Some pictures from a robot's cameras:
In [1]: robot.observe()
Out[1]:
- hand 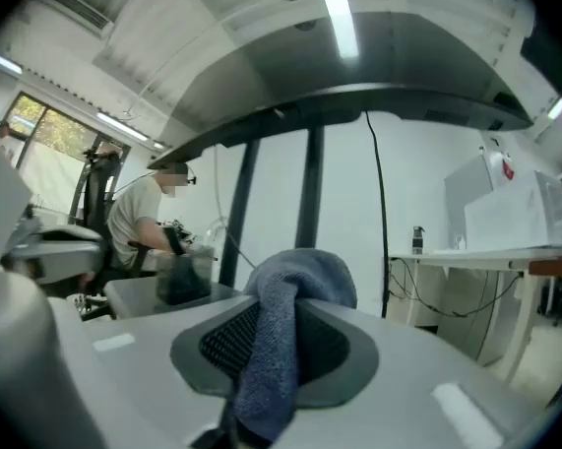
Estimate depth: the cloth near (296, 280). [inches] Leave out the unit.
3.8
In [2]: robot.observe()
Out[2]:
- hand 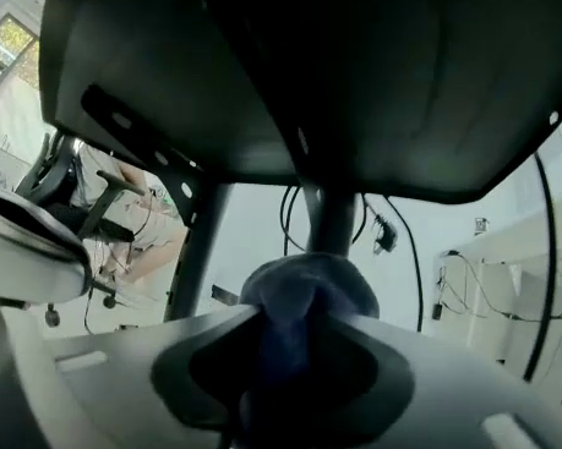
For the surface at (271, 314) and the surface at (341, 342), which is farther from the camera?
surface at (271, 314)
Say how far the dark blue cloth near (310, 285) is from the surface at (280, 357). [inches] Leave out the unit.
1.6
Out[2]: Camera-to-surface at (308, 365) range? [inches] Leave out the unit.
3.3
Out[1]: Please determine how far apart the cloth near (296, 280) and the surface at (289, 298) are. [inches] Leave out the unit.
0.5
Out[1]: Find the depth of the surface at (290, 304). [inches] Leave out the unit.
3.5
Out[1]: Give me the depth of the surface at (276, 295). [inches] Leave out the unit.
3.6
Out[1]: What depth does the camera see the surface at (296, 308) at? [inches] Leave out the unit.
3.5
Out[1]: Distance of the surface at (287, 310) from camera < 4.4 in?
Yes
